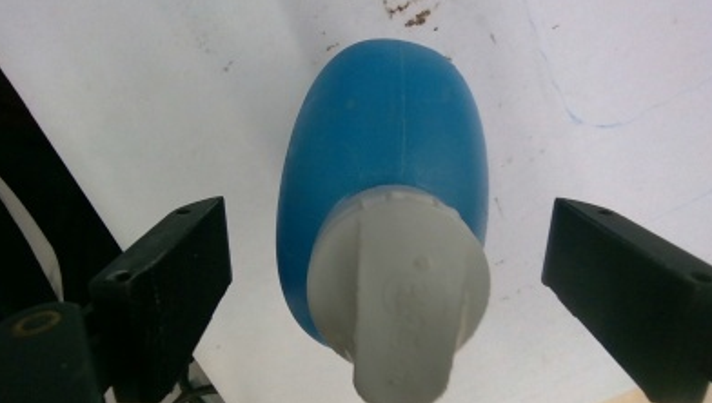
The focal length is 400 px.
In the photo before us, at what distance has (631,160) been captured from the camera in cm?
26.1

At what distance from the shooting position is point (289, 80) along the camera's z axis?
0.241 m

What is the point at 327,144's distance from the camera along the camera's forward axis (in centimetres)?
9.0

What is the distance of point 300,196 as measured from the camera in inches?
3.62

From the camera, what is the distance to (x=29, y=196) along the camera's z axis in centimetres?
34.3

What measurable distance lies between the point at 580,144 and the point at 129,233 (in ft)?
0.989

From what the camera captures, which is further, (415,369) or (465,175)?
(465,175)

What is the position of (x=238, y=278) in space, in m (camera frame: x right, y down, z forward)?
(-0.080, 0.052, 0.268)

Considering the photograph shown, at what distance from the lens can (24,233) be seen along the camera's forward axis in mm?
335

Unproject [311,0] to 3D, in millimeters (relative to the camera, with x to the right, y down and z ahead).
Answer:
(-26, -119, 231)

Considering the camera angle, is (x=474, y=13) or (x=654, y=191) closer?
(x=474, y=13)

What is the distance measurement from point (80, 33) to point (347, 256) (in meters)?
0.258

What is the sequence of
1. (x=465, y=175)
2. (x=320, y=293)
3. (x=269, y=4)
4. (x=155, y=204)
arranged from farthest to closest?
1. (x=155, y=204)
2. (x=269, y=4)
3. (x=465, y=175)
4. (x=320, y=293)

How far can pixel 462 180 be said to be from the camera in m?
0.085

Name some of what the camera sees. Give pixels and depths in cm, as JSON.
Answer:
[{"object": "white cap", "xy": [398, 296], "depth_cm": 6.3}]

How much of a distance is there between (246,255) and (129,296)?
20.6 cm

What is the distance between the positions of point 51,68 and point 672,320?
307 millimetres

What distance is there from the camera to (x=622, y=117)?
0.255 metres
